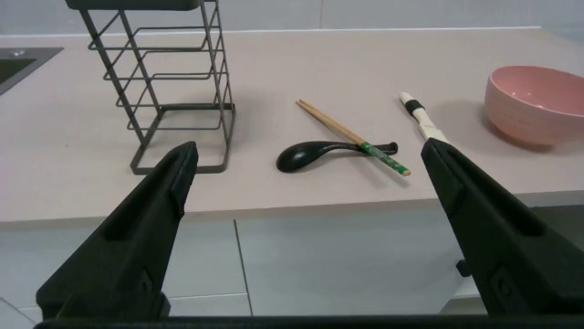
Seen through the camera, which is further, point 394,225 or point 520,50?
point 520,50

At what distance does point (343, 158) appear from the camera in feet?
1.298

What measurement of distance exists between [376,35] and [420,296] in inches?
24.66

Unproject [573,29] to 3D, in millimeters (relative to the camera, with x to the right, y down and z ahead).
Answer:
(824, -397, 860)

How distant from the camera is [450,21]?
0.813 m

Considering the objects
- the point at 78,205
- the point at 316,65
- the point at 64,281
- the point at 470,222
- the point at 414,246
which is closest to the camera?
the point at 64,281

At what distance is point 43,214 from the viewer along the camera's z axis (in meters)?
0.330

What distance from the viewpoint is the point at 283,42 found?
0.725 m

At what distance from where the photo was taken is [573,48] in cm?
72.5

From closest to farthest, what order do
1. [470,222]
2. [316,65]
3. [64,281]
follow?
[64,281]
[470,222]
[316,65]

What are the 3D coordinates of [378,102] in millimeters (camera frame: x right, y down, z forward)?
(150, -109, 507)

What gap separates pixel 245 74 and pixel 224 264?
36.1cm

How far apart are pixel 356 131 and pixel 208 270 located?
0.297 m

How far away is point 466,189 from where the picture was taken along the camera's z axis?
9.8cm

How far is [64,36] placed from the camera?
0.760 metres

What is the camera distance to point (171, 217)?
0.329 ft

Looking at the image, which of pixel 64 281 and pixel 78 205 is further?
pixel 78 205

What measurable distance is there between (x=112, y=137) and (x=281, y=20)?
53.7cm

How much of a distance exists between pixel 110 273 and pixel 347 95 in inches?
19.79

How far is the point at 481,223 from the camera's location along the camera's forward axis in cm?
9.0

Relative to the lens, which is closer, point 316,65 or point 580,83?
point 580,83

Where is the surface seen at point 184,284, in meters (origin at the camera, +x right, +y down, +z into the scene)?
(-0.162, 0.181, 0.459)
